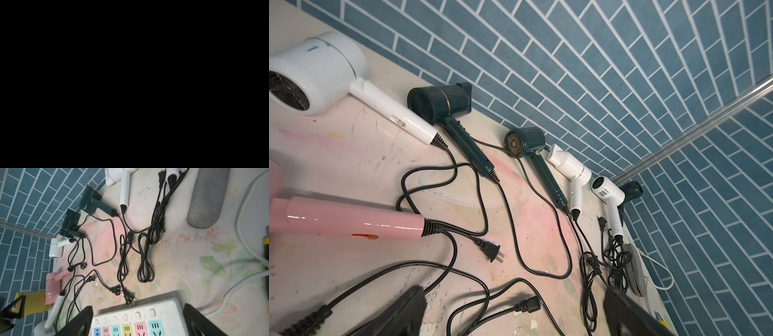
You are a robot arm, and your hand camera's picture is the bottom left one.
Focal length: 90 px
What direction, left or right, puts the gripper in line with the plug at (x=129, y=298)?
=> Left
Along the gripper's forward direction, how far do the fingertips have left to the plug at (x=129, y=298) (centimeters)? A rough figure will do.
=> ~13 cm
